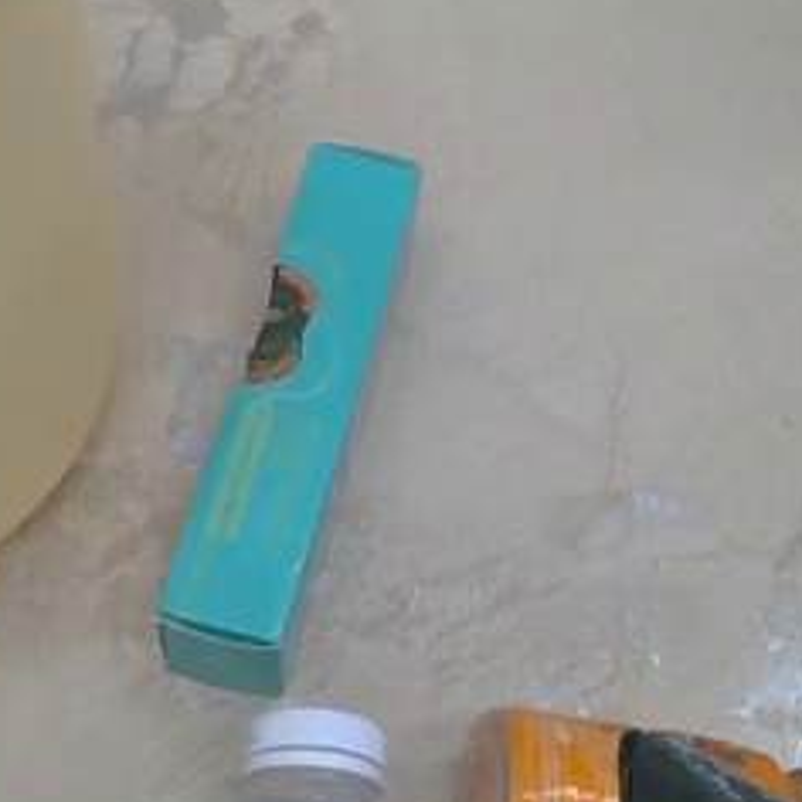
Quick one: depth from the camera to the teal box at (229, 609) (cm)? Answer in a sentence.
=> The distance from the camera to the teal box at (229, 609) is 39 cm.
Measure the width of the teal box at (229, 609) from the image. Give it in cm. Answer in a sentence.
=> From the image, the width of the teal box at (229, 609) is estimated at 4 cm.
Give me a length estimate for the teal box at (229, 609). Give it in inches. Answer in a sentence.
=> In the real world, the longest dimension of the teal box at (229, 609) is about 8 in.
